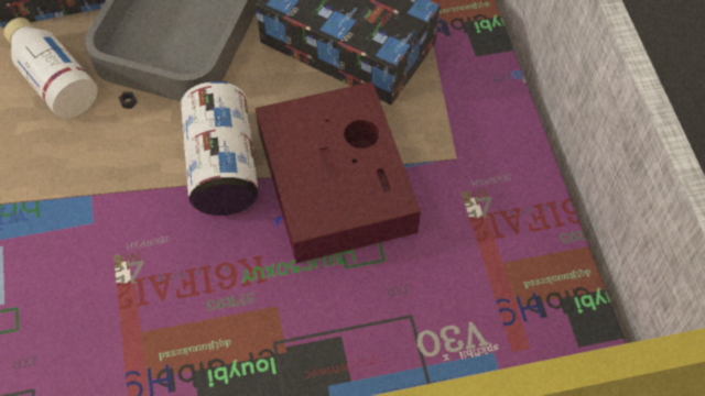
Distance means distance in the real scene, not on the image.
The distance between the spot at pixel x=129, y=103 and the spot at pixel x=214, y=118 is 13 centimetres.
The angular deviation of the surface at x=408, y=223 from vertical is 0°.
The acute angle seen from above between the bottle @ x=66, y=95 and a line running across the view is 50°.
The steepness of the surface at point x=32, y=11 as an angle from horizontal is 90°.
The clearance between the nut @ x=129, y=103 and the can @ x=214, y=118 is 6 centimetres.
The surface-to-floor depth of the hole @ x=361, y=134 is 4 centimetres.
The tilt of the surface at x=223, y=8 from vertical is 90°.
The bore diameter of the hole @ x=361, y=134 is 3 centimetres.
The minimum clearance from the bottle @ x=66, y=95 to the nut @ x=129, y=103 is 2 centimetres.
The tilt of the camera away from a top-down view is 31°.
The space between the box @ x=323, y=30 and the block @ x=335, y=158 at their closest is 1 centimetre.
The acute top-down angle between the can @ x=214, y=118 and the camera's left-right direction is 81°.
